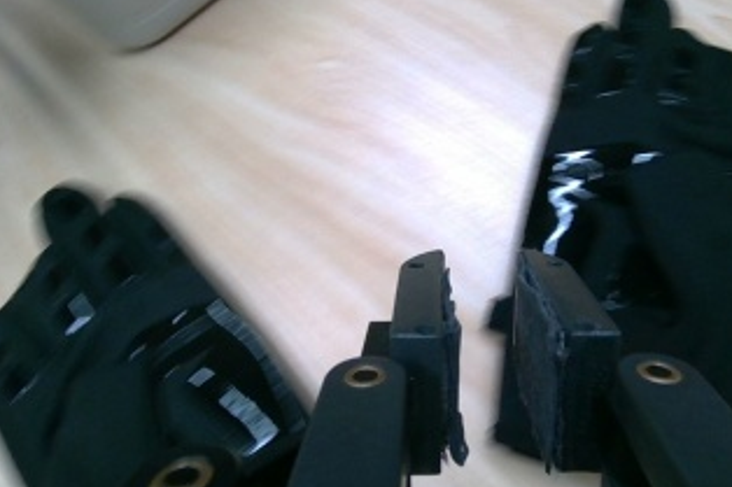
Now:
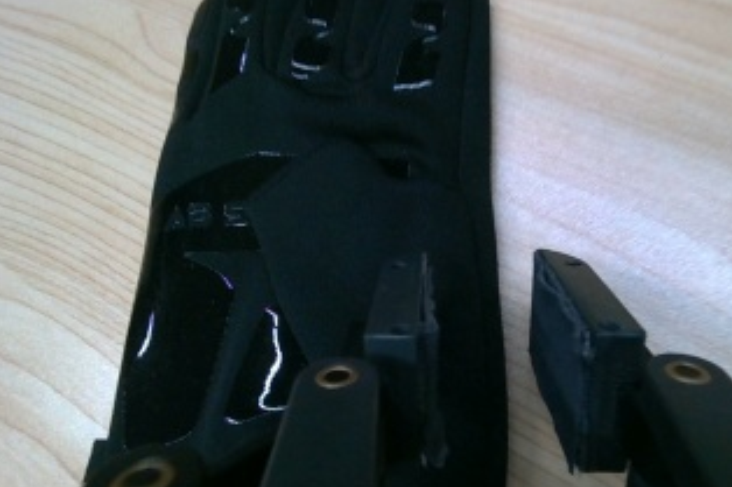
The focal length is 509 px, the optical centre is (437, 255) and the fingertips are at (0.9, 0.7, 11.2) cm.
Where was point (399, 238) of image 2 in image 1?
out of view
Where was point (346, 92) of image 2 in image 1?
[704, 120]
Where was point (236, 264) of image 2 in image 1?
[606, 210]
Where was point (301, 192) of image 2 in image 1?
[667, 176]
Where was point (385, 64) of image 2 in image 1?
out of view
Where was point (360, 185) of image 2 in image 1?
[713, 182]
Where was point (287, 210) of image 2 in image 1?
[655, 185]
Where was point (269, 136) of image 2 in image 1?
[645, 133]
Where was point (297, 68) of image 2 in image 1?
[667, 95]
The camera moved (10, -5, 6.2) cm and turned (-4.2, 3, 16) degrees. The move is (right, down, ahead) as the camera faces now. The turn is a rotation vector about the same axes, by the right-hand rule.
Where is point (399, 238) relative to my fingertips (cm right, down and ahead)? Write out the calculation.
In image 1: out of view, so can't triangulate
Depth by eye ≈ 12.0 cm
Right of the camera = (x − centre x) × depth ÷ focal length = (399 − 437) × 12.0 ÷ 509 = -0.9 cm
Down from the camera = (y − centre y) × depth ÷ focal length = (238 − 255) × 12.0 ÷ 509 = -0.4 cm
From the fingertips = (right, down, depth) − fingertips = (-0.9, -0.4, 12.0) − (0.9, 0.7, 11.2) = (-1.8, -1.1, 0.8) cm
Between the fingers? maybe
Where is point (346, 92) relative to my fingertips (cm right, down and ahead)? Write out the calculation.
In image 1: (704, 120)
Lens distortion: small
Without the rotation = (704, 120) rotated by (4.2, -3, -16) degrees = (626, 18)
Disparity in x = 626 − 346 = 280 px
Pixels from centre = 626 − 437 = 189 px
Depth = (focal length × move right − pixels from centre × move ahead) ÷ disparity = (509 × 10 − 189 × 6.2) ÷ 280 = (5090 − 1171.8) ÷ 280 = 3918.2 ÷ 280 = 14.0 cm
Right of the camera = (x − centre x) × depth ÷ focal length = (346 − 437) × 14.0 ÷ 509 = -2.5 cm
Down from the camera = (y − centre y) × depth ÷ focal length = (92 − 255) × 14.0 ÷ 509 = -4.5 cm
From the fingertips = (right, down, depth) − fingertips = (-2.5, -4.5, 14.0) − (0.9, 0.7, 11.2) = (-3.4, -5.2, 2.8) cm
Between the fingers? no
